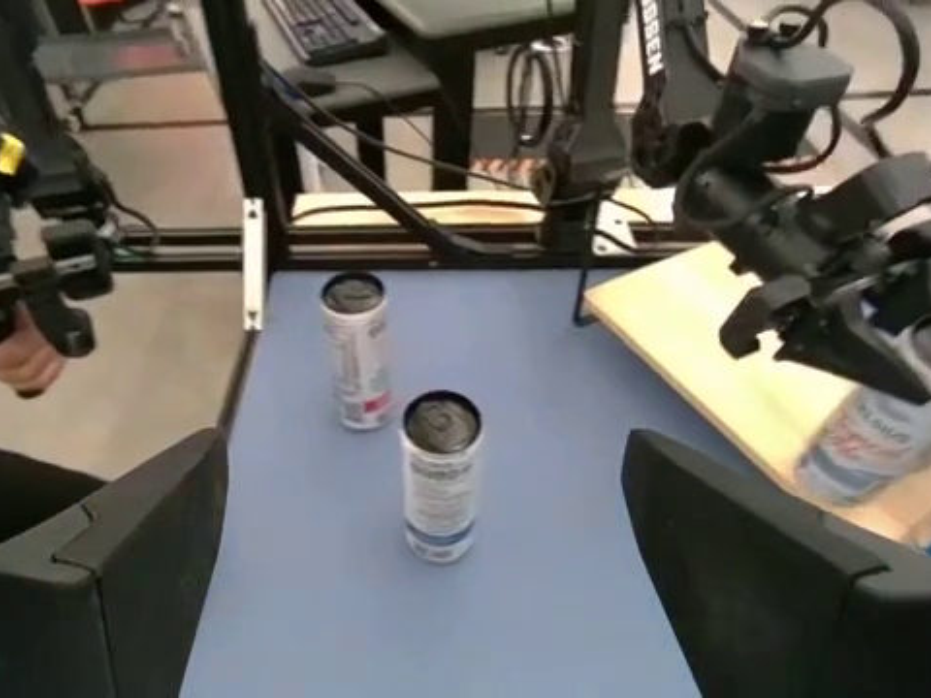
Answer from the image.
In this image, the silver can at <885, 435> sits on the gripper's right.
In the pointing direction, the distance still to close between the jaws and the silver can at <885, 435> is 268 mm.
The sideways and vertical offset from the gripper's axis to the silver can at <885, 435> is 323 mm right and 139 mm down.
